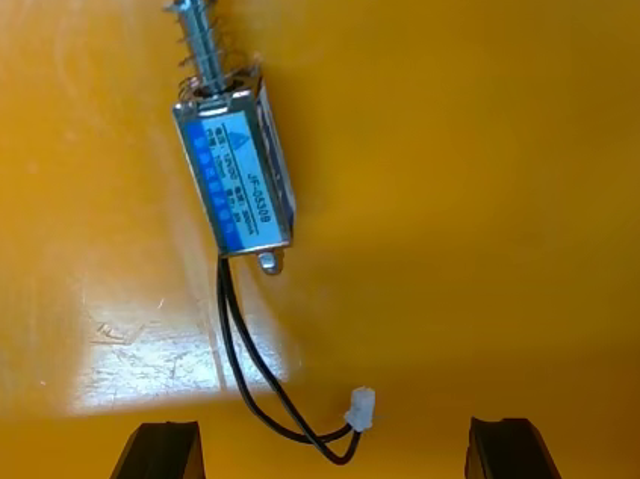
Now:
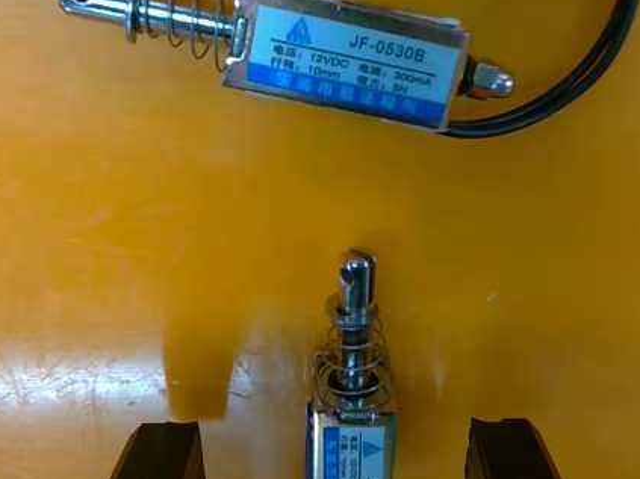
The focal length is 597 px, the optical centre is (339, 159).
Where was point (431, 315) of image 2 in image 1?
[300, 24]
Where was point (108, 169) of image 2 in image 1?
out of view
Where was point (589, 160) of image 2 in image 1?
out of view
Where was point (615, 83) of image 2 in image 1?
out of view
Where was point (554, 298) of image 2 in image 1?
out of view
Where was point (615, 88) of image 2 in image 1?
out of view
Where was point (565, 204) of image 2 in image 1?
out of view
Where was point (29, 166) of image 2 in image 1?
out of view
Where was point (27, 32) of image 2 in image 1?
out of view
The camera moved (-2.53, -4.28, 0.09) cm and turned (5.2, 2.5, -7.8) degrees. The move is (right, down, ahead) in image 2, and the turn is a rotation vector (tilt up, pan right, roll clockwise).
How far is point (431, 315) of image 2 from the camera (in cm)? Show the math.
Match in image 1: (300, 24)
Lens distortion: small
Corrected for the turn = (300, 24) rotated by (-5.2, -2.5, 7.8) degrees = (289, 74)
Disparity in y = 74 - 315 = -241 px
Pixels from centre = 74 - 159 = -85 px
Depth = (focal length * move down - pixels from centre * move ahead) / disparity = (597 * (-4.28) - (-85) * 0.09) / (-241) = (-2555.16 - (-7.65)) / (-241) = -2547.51 / (-241) = 10.6 cm
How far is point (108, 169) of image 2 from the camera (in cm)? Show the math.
Match in image 1: out of view, so can't triangulate
Estimated depth ≈ 9.4 cm
